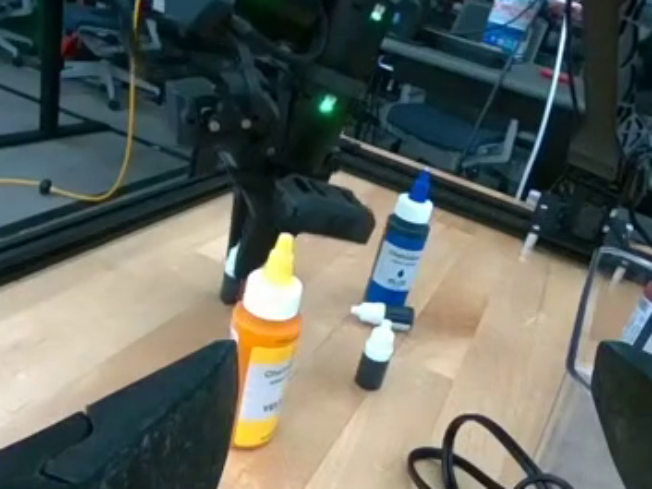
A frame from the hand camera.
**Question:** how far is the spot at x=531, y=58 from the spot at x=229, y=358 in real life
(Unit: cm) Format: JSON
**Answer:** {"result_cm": 144.9}

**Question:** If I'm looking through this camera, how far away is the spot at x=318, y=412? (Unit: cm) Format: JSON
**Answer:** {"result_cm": 36.7}

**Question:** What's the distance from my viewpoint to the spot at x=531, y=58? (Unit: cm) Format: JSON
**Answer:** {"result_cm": 138.9}

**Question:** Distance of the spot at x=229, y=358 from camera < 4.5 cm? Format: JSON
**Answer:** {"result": false}

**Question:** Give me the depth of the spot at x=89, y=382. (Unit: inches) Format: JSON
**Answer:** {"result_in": 13.4}

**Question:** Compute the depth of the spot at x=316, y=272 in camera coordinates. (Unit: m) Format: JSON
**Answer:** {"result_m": 0.538}

